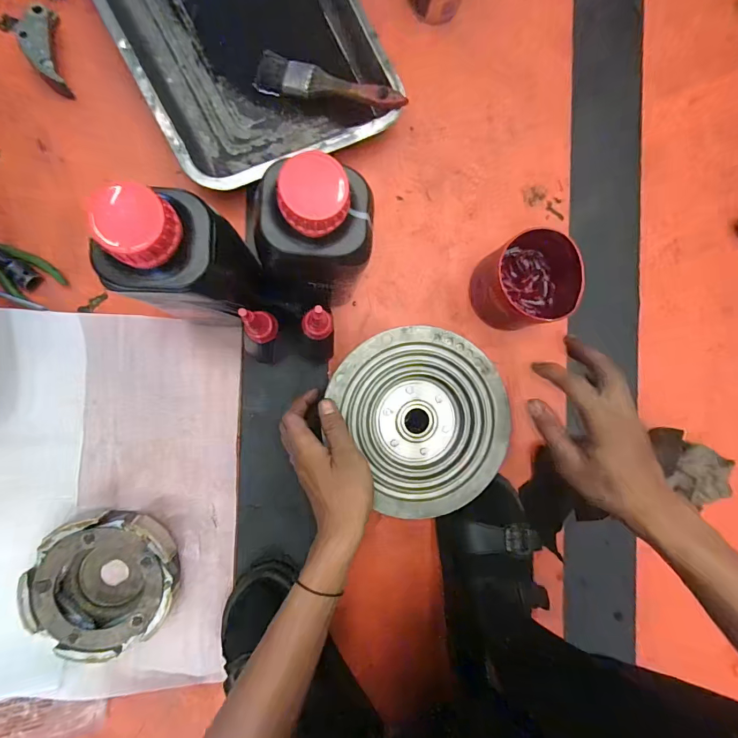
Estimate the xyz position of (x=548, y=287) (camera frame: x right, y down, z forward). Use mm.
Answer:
(215, -98, 473)

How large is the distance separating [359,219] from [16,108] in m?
0.454

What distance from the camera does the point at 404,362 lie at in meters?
0.383

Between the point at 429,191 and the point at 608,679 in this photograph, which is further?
the point at 429,191

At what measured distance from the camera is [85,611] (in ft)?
1.364

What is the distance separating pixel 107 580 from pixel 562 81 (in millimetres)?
808

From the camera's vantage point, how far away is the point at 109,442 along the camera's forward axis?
0.437m

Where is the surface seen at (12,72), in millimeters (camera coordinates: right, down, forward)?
(-393, -326, 435)

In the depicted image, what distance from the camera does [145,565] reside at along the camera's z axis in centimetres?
40.8

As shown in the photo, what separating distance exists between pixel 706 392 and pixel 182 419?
676 mm

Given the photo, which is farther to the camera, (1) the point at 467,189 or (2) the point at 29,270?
(1) the point at 467,189

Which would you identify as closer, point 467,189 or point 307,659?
point 307,659

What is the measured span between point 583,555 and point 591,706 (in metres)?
0.190

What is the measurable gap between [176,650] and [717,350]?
76.5 cm

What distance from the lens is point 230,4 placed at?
46.1cm

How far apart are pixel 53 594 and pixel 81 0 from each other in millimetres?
636

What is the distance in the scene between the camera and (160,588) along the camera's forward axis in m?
0.410

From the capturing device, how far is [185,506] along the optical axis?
44.4 centimetres

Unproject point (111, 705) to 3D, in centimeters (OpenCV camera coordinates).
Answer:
(-28.3, 36.9, 43.5)

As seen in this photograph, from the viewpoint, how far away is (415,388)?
387 millimetres

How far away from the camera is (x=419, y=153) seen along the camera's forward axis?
1.606 ft

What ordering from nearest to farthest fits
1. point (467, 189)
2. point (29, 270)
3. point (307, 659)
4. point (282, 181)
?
1. point (282, 181)
2. point (307, 659)
3. point (29, 270)
4. point (467, 189)

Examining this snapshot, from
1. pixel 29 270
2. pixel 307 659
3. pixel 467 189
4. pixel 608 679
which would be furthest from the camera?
pixel 467 189
